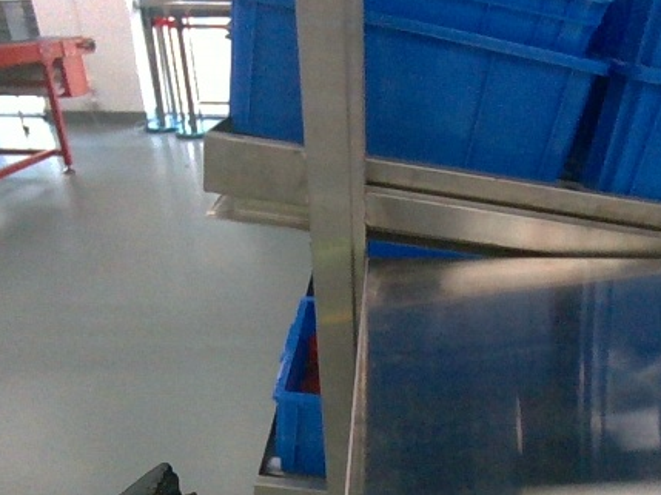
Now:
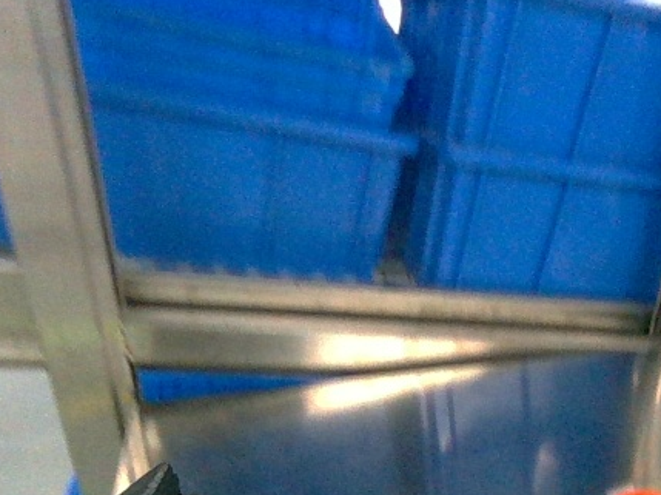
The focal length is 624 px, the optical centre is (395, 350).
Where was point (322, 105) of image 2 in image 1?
[531, 31]
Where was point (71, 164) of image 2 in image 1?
[351, 64]
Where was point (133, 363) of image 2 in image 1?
[369, 226]
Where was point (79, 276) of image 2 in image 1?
[343, 152]
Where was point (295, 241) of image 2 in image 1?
[494, 148]
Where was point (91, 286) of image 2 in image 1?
[350, 160]
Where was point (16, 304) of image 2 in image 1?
[291, 175]
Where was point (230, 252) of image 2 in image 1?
[440, 154]
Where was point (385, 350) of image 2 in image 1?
[563, 239]
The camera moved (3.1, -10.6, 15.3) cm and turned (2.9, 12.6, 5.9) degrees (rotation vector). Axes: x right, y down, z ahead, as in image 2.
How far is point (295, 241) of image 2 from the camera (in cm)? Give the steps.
Match in image 1: (494, 148)
Lens distortion: small
Without the rotation = (494, 148) rotated by (-2.9, -12.6, -5.9) degrees = (336, 182)
Shift in y = 182 − 241 = -59 px
Pixels from centre = 182 − 350 = -168 px
Depth = (focal length × move down − pixels from centre × move ahead) / shift = (624 × (-10.6) − (-168) × 15.3) / (-59) = (-6614.4 − (-2570.4)) / (-59) = -4044 / (-59) = 68.5 cm
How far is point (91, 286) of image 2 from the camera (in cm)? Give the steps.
Match in image 1: (350, 160)
Lens distortion: small
Without the rotation = (350, 160) rotated by (-2.9, -12.6, -5.9) degrees = (191, 199)
Shift in x = 191 − 91 = 100 px
Pixels from centre = 191 − 395 = -204 px
Depth = (focal length × move right − pixels from centre × move ahead) / shift = (624 × 3.1 − (-204) × 15.3) / 100 = (1934.4 − (-3121.2)) / 100 = 5055.6 / 100 = 50.6 cm
